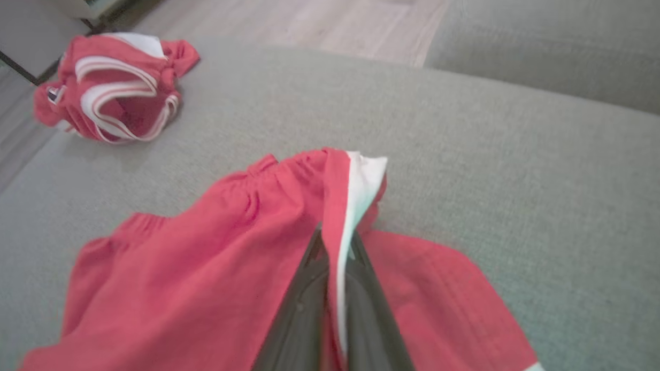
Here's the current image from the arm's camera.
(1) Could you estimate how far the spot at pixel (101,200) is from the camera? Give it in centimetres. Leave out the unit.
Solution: 25.3
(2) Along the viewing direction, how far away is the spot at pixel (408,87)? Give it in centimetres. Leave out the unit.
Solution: 21.9
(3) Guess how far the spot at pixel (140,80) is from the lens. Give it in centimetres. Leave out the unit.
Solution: 24.3
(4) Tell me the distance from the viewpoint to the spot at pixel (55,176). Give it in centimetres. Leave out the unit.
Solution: 31.7
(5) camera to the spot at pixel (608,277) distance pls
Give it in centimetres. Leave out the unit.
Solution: 11.3
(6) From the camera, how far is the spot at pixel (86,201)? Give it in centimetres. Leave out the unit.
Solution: 26.1
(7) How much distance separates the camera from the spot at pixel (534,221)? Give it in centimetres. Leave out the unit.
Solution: 13.5
